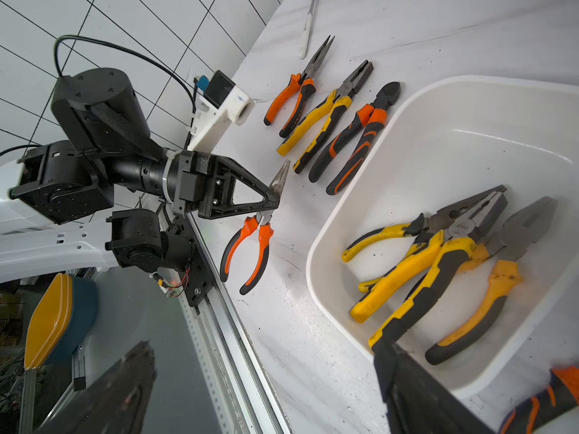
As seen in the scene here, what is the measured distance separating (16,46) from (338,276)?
664 millimetres

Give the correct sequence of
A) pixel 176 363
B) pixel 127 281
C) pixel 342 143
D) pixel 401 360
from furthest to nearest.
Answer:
pixel 127 281 → pixel 176 363 → pixel 342 143 → pixel 401 360

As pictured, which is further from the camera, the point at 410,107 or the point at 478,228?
the point at 410,107

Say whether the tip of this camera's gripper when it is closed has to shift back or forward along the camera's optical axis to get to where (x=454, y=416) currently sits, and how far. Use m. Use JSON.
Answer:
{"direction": "back", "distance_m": 0.026}

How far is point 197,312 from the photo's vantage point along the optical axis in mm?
444

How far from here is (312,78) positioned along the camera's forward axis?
1.378 feet

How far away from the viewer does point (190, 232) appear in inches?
19.53

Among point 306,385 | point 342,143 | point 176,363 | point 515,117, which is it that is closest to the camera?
point 515,117

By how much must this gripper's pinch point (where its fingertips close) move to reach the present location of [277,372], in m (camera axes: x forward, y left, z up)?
(0.232, 0.009, -0.144)

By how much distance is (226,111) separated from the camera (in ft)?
0.730

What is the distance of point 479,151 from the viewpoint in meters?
0.274

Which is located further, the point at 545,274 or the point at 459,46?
the point at 459,46

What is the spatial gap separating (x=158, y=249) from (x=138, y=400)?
33.5 cm

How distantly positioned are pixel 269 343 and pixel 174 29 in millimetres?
621

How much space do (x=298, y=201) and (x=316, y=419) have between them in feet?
0.855

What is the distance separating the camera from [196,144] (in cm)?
24.1

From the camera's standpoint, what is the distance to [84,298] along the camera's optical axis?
628 millimetres

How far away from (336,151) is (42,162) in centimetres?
34.4

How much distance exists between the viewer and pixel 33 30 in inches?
15.53

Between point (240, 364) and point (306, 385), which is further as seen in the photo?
point (240, 364)

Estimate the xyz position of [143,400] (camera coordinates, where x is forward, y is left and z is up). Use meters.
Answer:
(0.083, 0.053, -0.062)

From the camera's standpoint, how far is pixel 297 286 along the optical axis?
34.4 cm

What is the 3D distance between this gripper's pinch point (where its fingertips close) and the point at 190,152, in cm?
19.4

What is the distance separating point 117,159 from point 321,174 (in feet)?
0.850

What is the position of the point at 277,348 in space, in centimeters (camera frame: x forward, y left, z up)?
(33.6, 1.9, -16.9)

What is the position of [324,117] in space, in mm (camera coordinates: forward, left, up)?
(396, -53, 148)

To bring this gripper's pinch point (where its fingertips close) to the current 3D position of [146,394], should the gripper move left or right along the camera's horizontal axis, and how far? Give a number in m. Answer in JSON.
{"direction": "left", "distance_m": 0.045}
